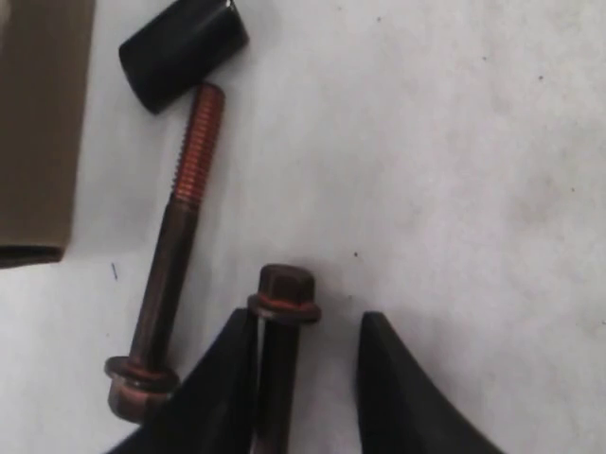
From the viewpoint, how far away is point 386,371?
9.1cm

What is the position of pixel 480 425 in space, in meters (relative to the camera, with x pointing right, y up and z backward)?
(0.042, -0.052, -0.113)

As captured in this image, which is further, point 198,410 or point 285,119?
point 285,119

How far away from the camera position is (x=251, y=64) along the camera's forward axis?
0.12 meters

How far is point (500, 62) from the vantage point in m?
0.12

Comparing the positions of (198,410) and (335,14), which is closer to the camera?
(198,410)

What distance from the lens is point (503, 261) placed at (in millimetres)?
114

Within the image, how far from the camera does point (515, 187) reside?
114 mm

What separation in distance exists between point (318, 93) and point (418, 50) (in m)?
0.03

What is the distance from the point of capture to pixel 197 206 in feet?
0.39

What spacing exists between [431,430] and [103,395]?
87mm

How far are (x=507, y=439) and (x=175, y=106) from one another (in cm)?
11.6

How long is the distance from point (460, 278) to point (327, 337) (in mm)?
37

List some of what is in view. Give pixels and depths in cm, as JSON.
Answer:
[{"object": "bolt", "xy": [282, 302], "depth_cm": 11.0}, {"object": "white tabletop", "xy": [473, 188], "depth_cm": 11.6}]

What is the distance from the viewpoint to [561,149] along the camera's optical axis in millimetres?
114

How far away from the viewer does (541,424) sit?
11.2 centimetres

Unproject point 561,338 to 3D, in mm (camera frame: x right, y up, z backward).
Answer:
(61, -31, -112)

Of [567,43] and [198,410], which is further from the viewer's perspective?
[567,43]
